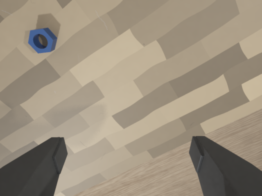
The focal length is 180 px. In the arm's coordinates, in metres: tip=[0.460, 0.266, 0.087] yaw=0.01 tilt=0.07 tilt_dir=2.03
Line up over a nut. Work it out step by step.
Nut: at (37, 43)
Going straight down, the gripper lands at: (130, 87)
Error right in the image ~ -0.109 m
Error up in the image ~ 0.058 m
Image right, in the arm's axes = (cos(yaw), sin(yaw)) = (cos(0.01), sin(0.01)) = (1.000, 0.010)
Image up, in the arm's axes = (-sin(yaw), cos(yaw)) = (-0.010, 1.000)
Move = error right * image right + error up * image up = -0.109 * (1.000, 0.010) + 0.058 * (-0.010, 1.000) = (-0.110, 0.057) m
Target = tip + move = (0.460, 0.266) + (-0.110, 0.057) = (0.350, 0.323) m
Distance to move = sqrt((-0.110)**2 + 0.057**2) = 0.124 m
Lined up to begin with (within 0.02 m)? 0.124 >= 0.02, so no
